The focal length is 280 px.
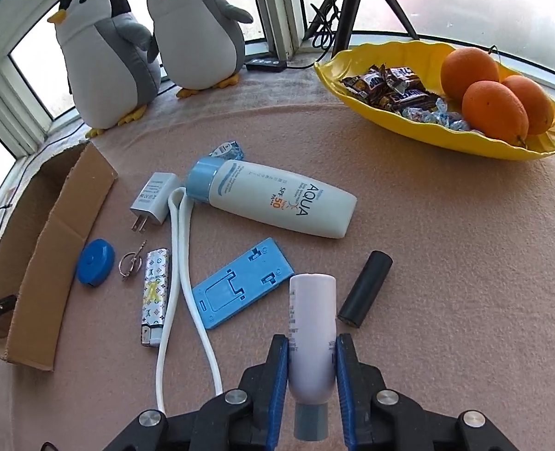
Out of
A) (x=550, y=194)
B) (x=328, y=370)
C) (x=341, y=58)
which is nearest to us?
(x=328, y=370)

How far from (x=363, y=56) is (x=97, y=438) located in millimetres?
477

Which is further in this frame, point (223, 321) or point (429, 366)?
point (223, 321)

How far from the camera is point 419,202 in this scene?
21.0cm

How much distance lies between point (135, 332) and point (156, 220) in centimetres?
10.2

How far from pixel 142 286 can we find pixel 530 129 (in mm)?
414

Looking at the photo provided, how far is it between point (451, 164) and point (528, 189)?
0.283 ft

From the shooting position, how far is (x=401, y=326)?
0.16 m

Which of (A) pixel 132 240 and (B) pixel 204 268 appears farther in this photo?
(A) pixel 132 240

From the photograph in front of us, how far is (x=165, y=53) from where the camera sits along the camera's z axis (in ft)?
1.13

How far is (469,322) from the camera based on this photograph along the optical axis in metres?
0.15

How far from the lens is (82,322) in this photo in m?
0.22

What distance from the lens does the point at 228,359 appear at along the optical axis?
17.6 centimetres

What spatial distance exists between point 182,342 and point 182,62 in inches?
14.60

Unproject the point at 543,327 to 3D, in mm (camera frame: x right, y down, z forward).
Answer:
(193, 66, 130)

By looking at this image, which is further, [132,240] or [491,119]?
[132,240]

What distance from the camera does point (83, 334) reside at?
0.21 metres

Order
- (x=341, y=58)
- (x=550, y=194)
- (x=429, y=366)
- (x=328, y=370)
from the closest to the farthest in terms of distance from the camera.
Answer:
1. (x=328, y=370)
2. (x=429, y=366)
3. (x=550, y=194)
4. (x=341, y=58)

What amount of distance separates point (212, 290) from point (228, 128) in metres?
0.20

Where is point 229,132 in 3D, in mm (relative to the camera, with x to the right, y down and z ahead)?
(-56, -108, 314)

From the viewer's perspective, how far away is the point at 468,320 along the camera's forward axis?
0.15 meters

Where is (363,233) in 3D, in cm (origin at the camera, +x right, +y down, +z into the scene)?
(6.3, 0.5, 20.6)

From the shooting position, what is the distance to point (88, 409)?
0.17 metres
